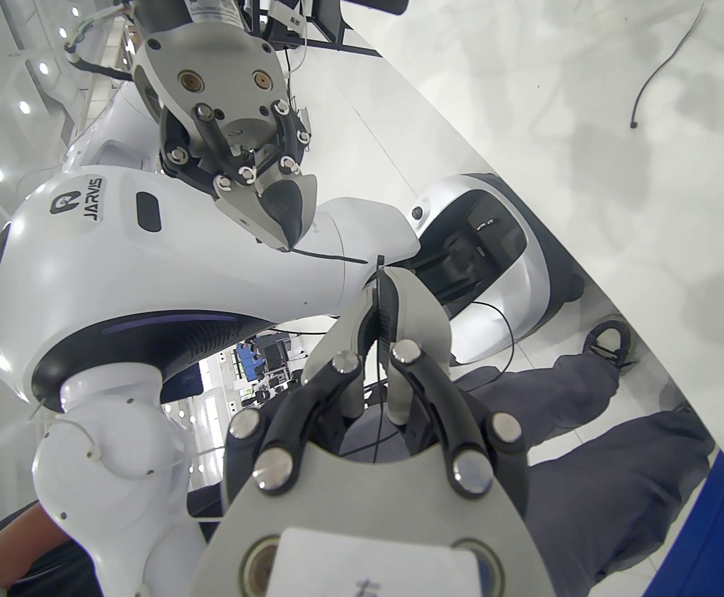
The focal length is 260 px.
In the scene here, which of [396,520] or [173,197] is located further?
[173,197]

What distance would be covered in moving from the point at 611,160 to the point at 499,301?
56.0cm

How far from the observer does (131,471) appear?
0.701ft

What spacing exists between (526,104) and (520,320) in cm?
60.9

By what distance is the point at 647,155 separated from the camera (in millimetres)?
214

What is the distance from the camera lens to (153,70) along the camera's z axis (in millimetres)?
119

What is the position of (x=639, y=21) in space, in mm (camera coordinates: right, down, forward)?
(208, -209, 202)

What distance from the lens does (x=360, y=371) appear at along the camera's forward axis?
0.082 meters

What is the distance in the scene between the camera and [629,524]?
372 mm

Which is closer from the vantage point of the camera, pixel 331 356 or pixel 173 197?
pixel 331 356

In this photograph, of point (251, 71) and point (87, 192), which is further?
point (87, 192)

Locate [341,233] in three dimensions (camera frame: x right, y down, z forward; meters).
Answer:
(-0.077, -0.084, 0.464)

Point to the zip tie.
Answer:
(328, 256)

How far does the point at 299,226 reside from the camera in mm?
167

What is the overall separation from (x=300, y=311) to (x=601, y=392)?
76.2cm

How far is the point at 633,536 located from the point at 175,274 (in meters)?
0.739

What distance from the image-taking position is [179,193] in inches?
13.48

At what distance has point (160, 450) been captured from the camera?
0.232 metres
